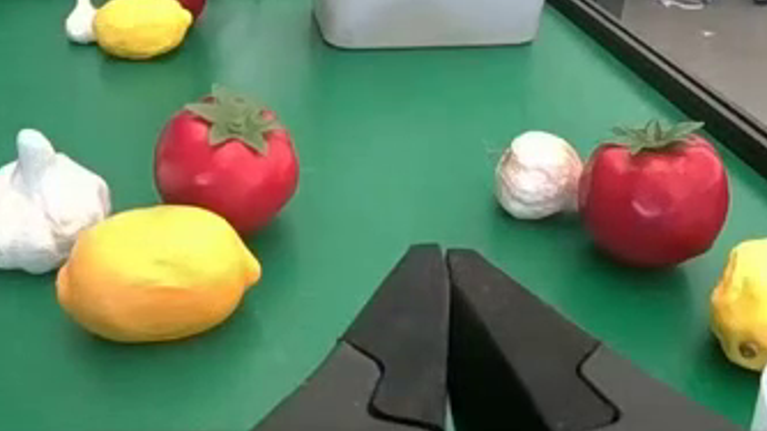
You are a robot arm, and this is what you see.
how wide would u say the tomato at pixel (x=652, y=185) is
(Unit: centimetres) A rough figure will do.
7
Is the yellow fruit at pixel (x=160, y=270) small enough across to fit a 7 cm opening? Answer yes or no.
yes
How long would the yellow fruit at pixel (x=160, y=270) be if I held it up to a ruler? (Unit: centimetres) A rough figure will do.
8
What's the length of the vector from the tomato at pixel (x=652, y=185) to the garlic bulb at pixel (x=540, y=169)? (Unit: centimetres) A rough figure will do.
6
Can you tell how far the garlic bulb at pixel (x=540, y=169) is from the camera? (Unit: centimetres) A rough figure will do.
38
